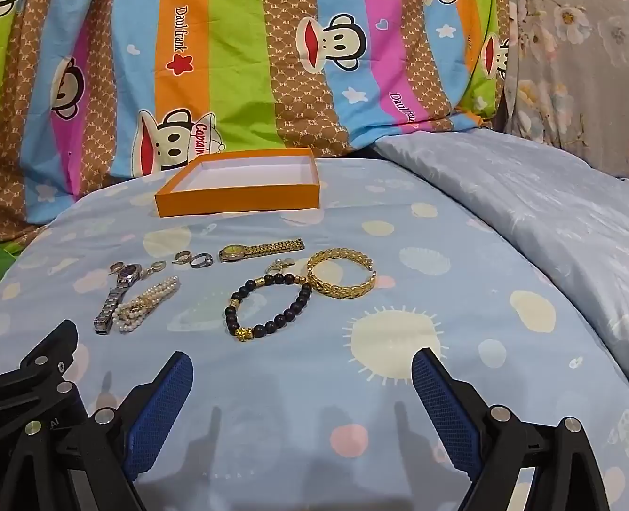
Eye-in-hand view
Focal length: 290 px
estimated 3D distance, the surface at (x=252, y=302) to the surface at (x=298, y=224): 12 centimeters.
the surface at (x=298, y=224) distance from lens: 31 centimeters.
Distance (the surface at (x=259, y=134), the surface at (x=347, y=407)): 61 centimeters.
camera depth of the surface at (x=252, y=302): 21 centimeters.
closer to viewer the surface at (x=529, y=375) vs the surface at (x=280, y=53): The surface at (x=529, y=375).
distance from camera to the surface at (x=259, y=134): 61 centimeters.
range to the surface at (x=172, y=368): 9 centimeters.
the surface at (x=347, y=407) distance from viewpoint: 14 centimeters.
